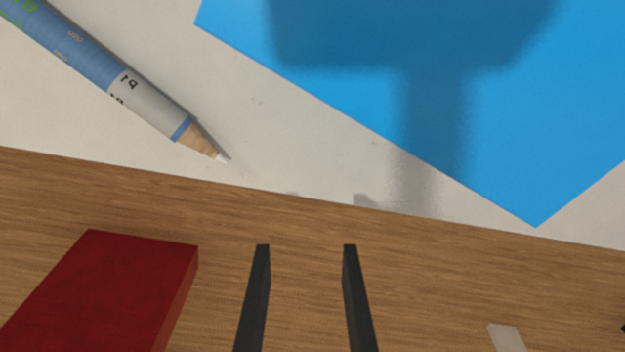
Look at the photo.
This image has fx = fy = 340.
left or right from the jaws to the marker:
Left
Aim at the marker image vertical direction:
Up
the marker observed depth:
17.5 cm
